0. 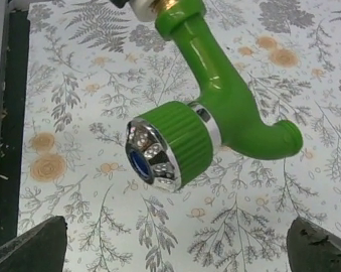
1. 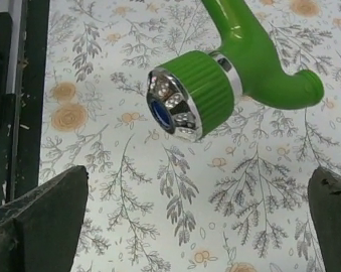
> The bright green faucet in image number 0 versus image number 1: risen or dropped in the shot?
dropped
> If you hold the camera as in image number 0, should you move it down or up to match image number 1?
down
